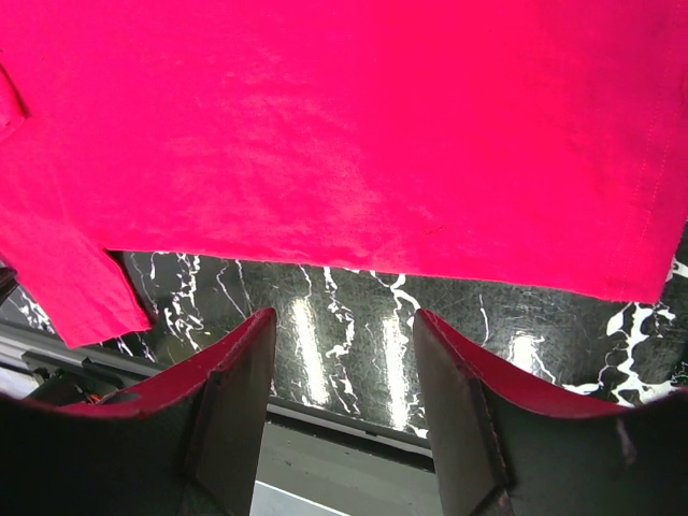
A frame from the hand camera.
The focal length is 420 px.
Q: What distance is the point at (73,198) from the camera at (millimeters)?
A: It's roughly 353mm from the lens.
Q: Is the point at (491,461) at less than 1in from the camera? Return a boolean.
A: False
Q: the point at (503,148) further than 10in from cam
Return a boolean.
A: False
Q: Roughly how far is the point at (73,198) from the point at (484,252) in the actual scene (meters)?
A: Close to 0.334m.
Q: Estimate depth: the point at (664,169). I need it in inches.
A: It's about 7.0in away.
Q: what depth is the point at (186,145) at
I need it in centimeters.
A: I'd say 27.4cm.
